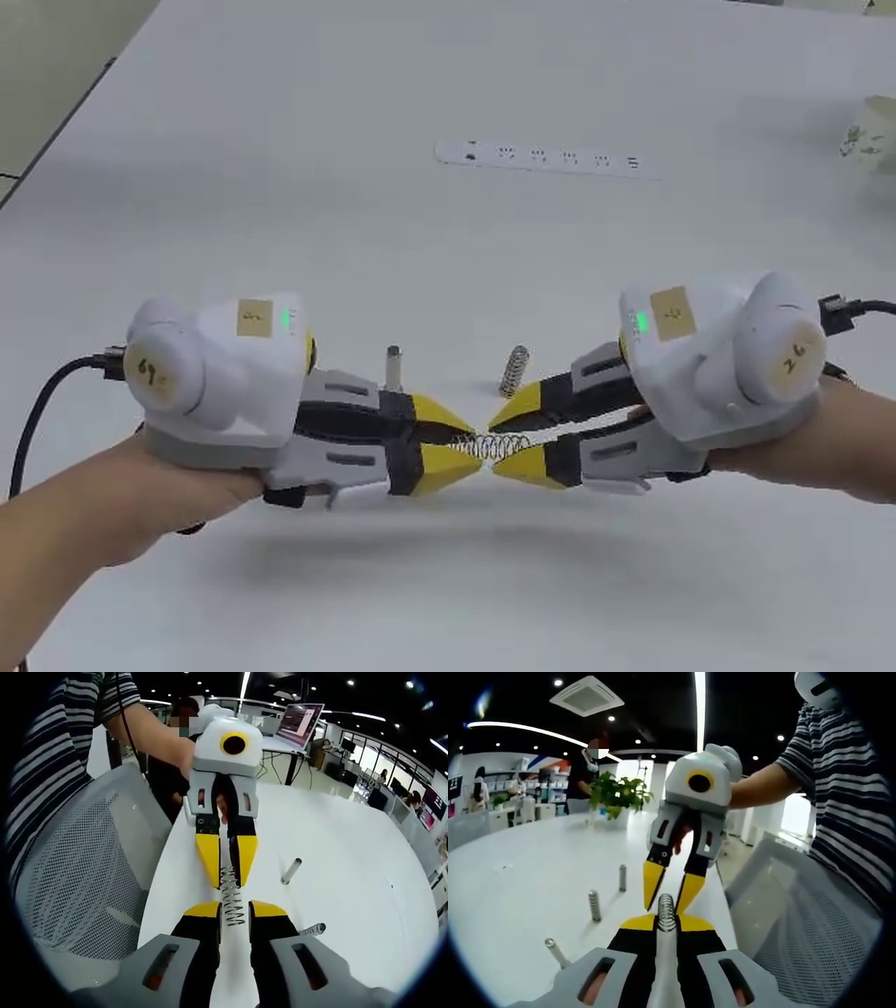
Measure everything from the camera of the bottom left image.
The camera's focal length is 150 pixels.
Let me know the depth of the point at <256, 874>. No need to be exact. about 24 cm
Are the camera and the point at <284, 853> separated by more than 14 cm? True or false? true
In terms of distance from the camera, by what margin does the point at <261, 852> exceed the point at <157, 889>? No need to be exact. about 8 cm
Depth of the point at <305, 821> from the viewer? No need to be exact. about 38 cm
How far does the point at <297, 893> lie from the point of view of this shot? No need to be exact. about 22 cm
